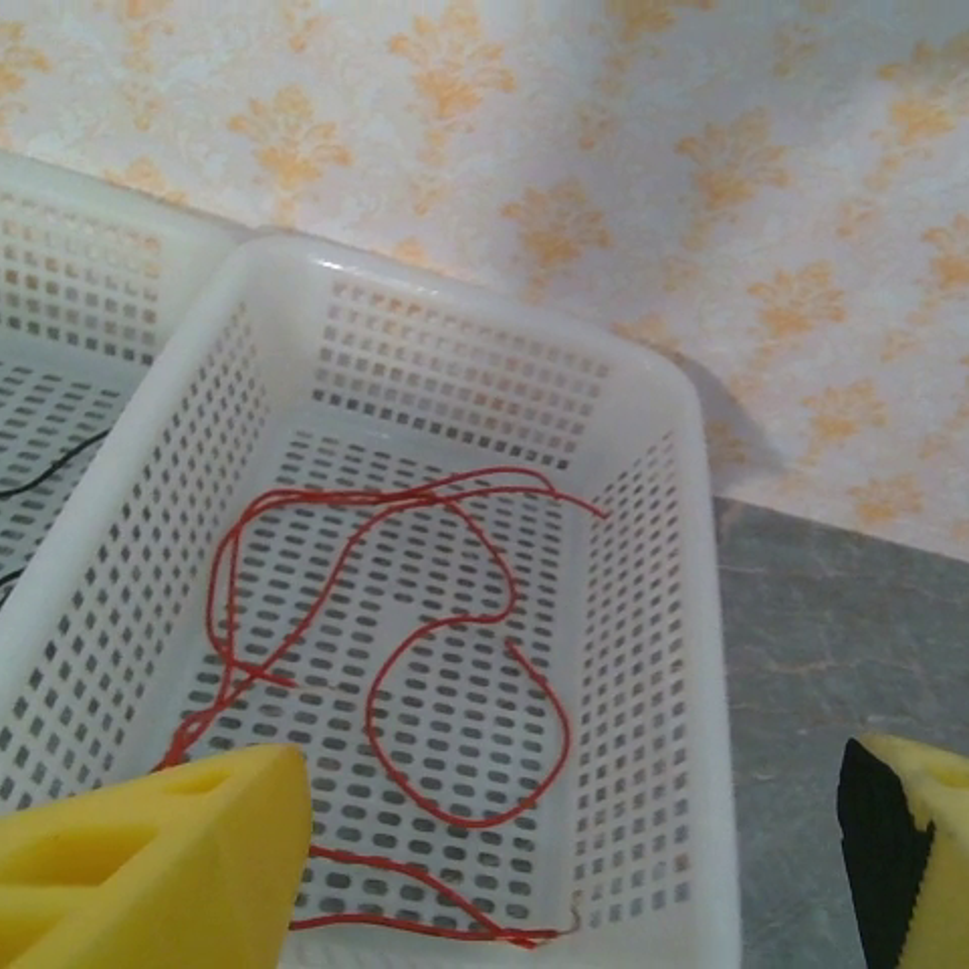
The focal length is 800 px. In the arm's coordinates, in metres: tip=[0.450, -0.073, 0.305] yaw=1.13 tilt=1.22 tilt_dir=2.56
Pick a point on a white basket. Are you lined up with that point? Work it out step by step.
White basket: at (324, 368)
Spot straight below the gripper: below the image
Gap right in the image ≈ -0.065 m
Gap up in the image ≈ 0.328 m
Image right, in the arm's axes = (cos(yaw), sin(yaw)) = (cos(1.13), sin(1.13)) = (0.427, 0.904)
Image up, in the arm's axes = (-sin(yaw), cos(yaw)) = (-0.904, 0.427)
Move = gap right × image right + gap up × image up = -0.065 × (0.427, 0.904) + 0.328 × (-0.904, 0.427) = (-0.324, 0.081) m
New position = tip + move = (0.450, -0.073) + (-0.324, 0.081) = (0.126, 0.008) m
Length of the move = √((-0.324)² + 0.081²) = 0.334 m
Lined up (within 0.02 m)? 0.334 ≥ 0.02, so no
